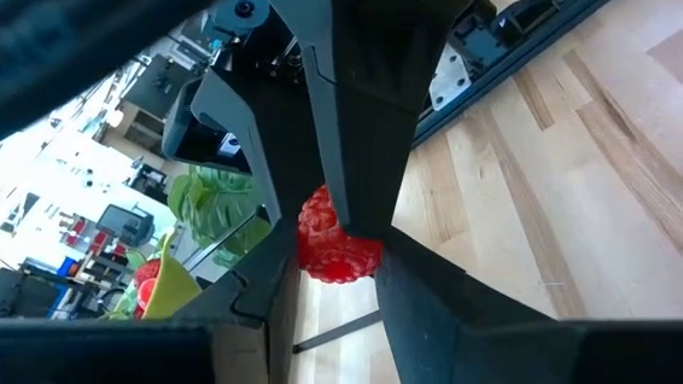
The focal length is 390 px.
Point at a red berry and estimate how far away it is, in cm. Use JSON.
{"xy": [338, 256], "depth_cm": 9.0}
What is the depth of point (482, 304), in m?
0.062
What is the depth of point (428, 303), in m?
0.068
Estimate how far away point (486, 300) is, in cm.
6.3
